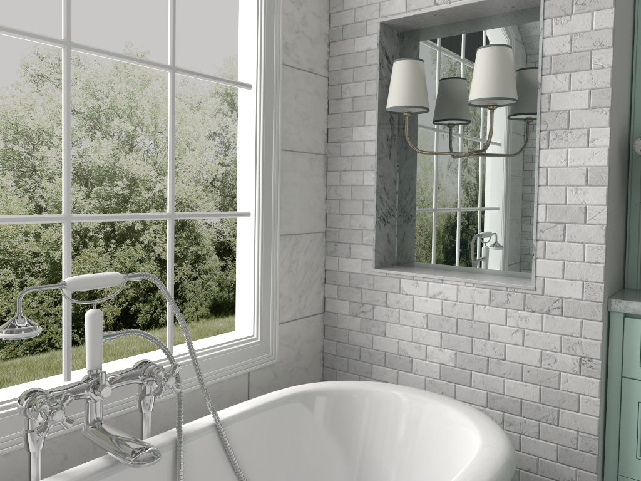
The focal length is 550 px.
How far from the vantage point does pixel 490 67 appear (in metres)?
2.03

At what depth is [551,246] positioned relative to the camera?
2012mm

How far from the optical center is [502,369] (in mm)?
2131

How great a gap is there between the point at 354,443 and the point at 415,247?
0.91 m

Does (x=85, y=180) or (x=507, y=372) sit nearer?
(x=507, y=372)

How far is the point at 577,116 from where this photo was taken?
1.95 m

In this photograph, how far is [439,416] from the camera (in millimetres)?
1950

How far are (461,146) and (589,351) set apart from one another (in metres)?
0.96

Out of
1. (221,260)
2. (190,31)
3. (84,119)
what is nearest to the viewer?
(84,119)

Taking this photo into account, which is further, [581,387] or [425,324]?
[425,324]

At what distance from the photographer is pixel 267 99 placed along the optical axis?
229 cm

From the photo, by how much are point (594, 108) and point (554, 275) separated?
605 millimetres

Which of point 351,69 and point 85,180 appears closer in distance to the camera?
point 351,69

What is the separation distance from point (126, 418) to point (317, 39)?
175 cm

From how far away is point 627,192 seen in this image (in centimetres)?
220

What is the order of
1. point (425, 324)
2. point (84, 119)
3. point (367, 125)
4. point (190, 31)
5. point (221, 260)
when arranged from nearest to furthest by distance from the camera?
point (425, 324)
point (367, 125)
point (84, 119)
point (190, 31)
point (221, 260)

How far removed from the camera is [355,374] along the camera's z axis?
8.39 feet

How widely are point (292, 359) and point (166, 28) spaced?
671 cm

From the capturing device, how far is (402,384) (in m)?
2.40

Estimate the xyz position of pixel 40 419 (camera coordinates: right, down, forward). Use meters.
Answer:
(-0.70, 0.51, 1.38)

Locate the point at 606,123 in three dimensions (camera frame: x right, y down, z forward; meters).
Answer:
(0.98, -0.32, 1.89)

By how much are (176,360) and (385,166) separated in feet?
4.00

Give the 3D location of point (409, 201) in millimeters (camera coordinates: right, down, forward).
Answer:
(413, -73, 2570)
